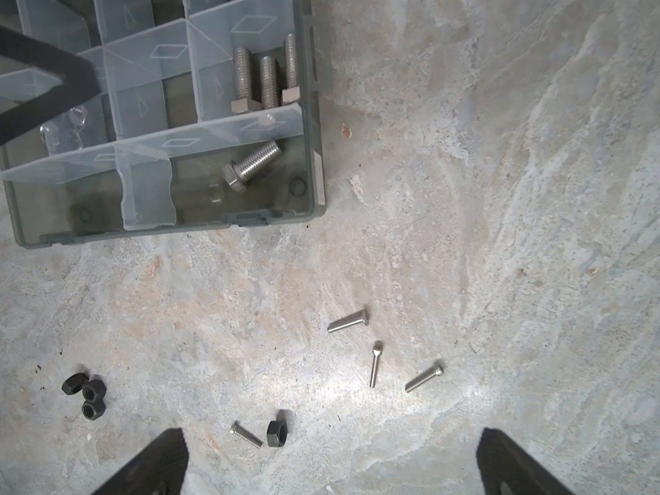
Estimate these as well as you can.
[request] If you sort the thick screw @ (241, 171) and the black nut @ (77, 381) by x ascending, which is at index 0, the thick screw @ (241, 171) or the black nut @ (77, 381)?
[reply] The black nut
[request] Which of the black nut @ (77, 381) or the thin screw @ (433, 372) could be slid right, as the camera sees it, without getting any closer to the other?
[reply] The thin screw
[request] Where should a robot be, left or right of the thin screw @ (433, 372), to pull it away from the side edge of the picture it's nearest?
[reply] Left
